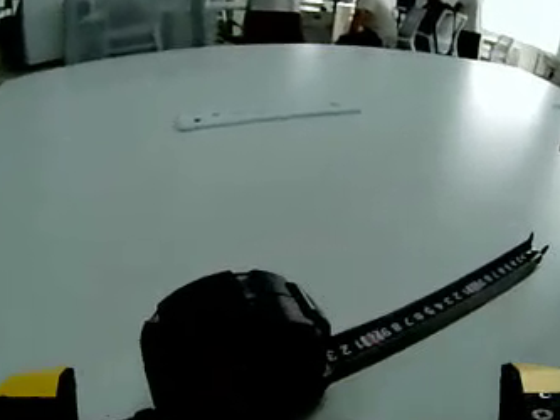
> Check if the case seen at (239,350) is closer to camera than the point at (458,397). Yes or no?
yes
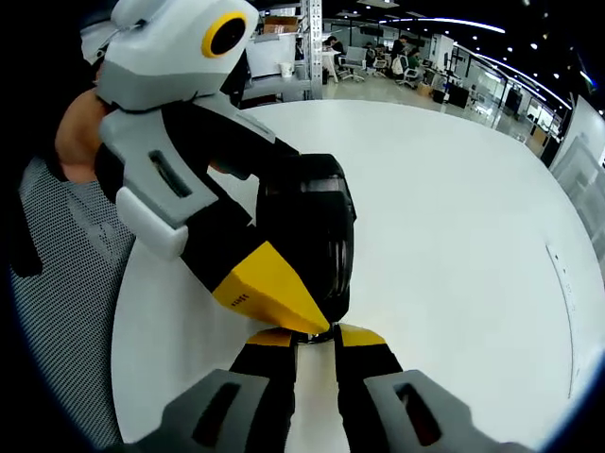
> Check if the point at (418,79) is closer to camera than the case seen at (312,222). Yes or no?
no
